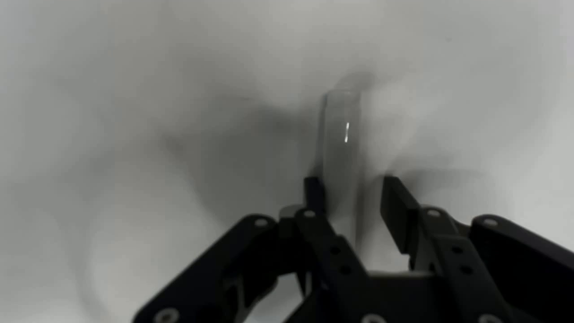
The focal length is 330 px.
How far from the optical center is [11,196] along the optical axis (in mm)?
176

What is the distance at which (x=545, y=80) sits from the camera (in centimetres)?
16.8

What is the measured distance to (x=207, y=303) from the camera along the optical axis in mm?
84

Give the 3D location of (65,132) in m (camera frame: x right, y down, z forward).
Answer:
(-0.115, -0.016, 0.169)

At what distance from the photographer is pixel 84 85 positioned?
16.5cm

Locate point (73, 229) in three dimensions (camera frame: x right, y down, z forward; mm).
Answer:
(-118, 37, 180)

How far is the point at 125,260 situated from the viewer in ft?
0.606

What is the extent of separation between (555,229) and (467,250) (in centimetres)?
13.2

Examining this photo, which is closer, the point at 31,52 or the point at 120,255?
the point at 31,52

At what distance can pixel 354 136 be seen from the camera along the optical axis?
166 mm

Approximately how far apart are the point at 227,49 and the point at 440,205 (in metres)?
0.140

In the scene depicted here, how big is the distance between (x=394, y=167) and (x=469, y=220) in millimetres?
53

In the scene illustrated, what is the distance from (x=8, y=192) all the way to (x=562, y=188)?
29.9 cm

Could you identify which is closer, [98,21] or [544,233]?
[98,21]

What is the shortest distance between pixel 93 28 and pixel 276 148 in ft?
0.347

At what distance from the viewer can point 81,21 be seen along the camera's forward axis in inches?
6.25

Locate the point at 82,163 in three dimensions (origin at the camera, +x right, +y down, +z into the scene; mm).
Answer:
(-109, 1, 173)

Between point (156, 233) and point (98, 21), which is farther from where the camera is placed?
point (156, 233)

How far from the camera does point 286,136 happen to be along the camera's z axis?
0.562 ft

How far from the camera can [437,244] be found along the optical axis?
100 millimetres

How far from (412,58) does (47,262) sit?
0.225 meters
